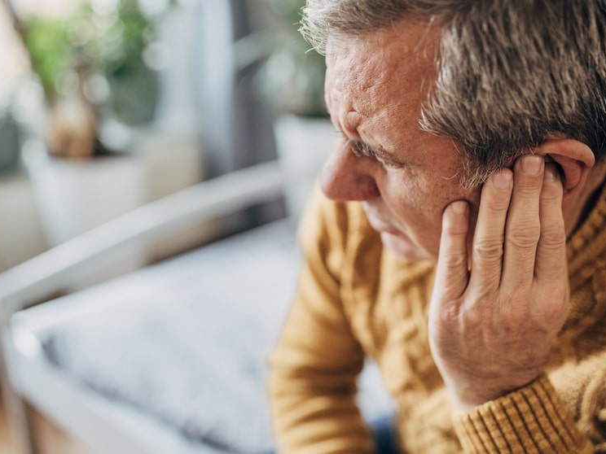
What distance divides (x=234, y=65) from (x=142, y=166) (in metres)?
0.58

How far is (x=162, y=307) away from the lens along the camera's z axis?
5.13 ft

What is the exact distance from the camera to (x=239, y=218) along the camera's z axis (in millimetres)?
3004

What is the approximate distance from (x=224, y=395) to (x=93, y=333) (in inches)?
14.7

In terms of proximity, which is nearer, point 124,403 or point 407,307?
point 407,307

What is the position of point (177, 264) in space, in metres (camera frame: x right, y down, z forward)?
(-0.37, 0.11, 1.88)

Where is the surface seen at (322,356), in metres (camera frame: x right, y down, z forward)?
(0.03, 0.20, 0.99)

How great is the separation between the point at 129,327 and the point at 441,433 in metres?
0.85

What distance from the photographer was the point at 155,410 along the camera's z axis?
4.09 feet

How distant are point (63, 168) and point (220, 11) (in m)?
0.93

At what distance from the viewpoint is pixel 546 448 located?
0.68 m

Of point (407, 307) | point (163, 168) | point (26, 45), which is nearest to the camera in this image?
point (407, 307)

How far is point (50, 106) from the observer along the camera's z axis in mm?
2339

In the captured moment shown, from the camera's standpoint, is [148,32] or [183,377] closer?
[183,377]

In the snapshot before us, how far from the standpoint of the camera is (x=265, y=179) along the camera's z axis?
1739 millimetres

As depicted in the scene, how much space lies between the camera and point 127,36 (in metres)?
2.53

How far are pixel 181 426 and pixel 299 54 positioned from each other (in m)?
1.44

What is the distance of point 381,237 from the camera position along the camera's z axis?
84 cm

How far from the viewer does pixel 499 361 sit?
669 mm

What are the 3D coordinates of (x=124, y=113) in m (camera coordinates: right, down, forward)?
(-0.78, -0.50, 2.81)

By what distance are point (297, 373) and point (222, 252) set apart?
0.94m

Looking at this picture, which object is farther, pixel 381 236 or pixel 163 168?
pixel 163 168

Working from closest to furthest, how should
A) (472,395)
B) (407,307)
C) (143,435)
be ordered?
(472,395), (407,307), (143,435)
